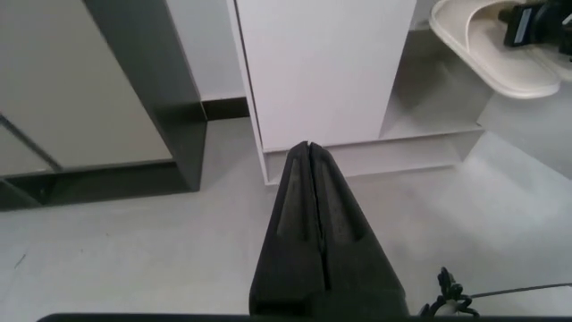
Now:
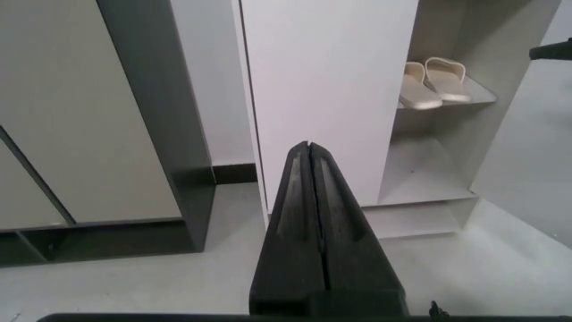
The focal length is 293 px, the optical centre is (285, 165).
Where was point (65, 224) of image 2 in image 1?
[51, 170]
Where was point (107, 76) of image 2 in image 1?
out of view
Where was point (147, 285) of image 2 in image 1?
[145, 226]
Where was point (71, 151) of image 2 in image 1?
[37, 92]
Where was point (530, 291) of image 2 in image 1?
[522, 220]
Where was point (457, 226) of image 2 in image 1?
[457, 159]
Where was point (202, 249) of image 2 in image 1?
[198, 189]
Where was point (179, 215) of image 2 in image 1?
[169, 156]
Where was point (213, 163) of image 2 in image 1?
[202, 98]
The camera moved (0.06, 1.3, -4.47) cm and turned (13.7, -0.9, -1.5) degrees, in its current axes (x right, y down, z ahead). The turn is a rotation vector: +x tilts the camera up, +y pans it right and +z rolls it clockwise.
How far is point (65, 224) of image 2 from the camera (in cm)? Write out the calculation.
In image 1: (51, 170)
Lens distortion: small
Without the rotation = (51, 170) rotated by (-13.7, 0.9, 1.5) degrees = (50, 235)
Parallax in x = 50 - 65 = -15 px
Pixels from centre = 50 - 285 = -235 px
Depth = (focal length * move right - pixels from centre * move ahead) / parallax = (293 * 0.06 - (-235) * (-4.47)) / (-15) = (17.58 - 1050.45) / (-15) = -1032.87 / (-15) = 68.9 cm
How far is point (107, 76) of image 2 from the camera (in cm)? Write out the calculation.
In image 1: out of view, so can't triangulate
Estimated depth ≈ 47.5 cm
